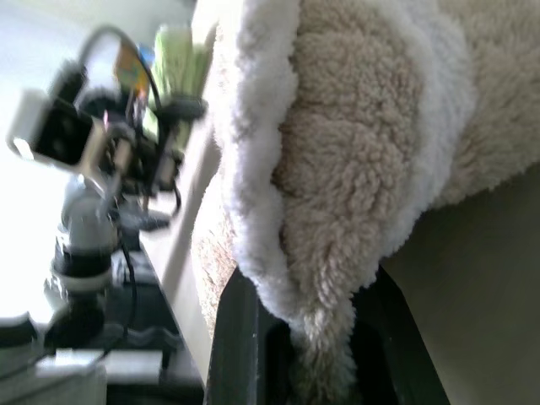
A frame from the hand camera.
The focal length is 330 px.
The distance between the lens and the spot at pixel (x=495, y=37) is 6 centimetres.
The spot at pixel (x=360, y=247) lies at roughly 6 centimetres from the camera.
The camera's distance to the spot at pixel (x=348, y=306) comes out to 6 centimetres.
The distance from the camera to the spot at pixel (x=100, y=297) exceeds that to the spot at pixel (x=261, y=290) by 33 centimetres.
